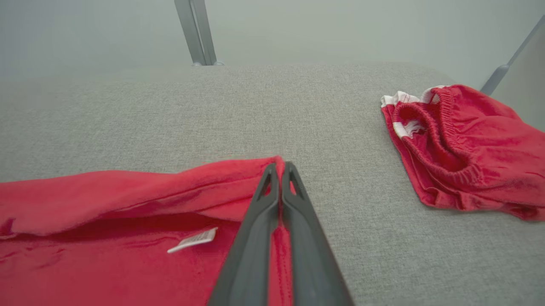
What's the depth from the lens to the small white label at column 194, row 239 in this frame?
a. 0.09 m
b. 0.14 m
b

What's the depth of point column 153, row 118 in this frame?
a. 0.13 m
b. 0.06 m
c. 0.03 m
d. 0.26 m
d

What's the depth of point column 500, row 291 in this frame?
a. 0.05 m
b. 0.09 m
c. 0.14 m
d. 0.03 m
c

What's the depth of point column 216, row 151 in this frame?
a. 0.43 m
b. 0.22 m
b

